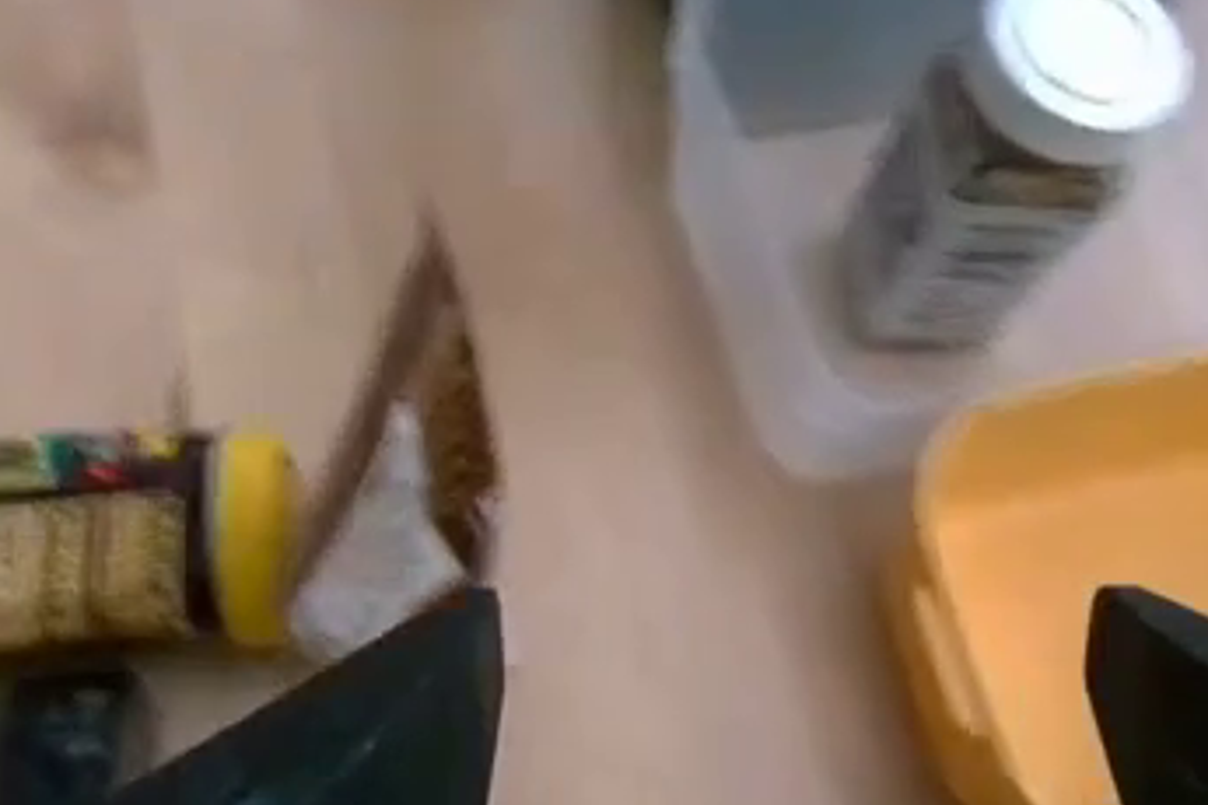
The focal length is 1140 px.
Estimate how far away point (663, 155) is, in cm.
34.3
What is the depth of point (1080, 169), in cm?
24.3
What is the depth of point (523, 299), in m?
0.316
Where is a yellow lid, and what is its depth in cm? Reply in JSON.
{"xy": [250, 467], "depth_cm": 23.9}
